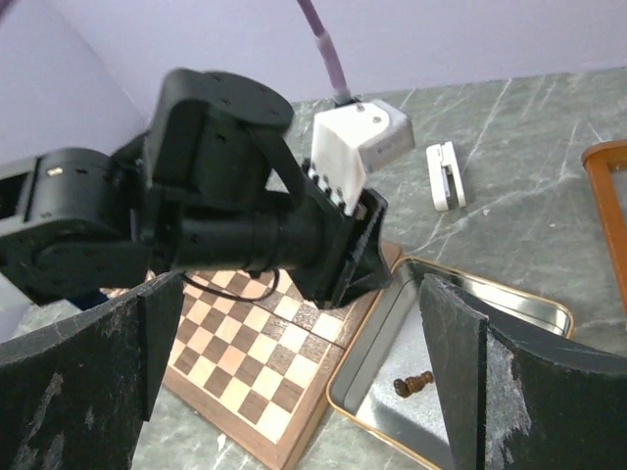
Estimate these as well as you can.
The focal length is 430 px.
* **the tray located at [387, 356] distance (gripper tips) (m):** 0.36
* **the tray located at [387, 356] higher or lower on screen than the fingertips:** lower
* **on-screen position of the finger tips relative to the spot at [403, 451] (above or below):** above
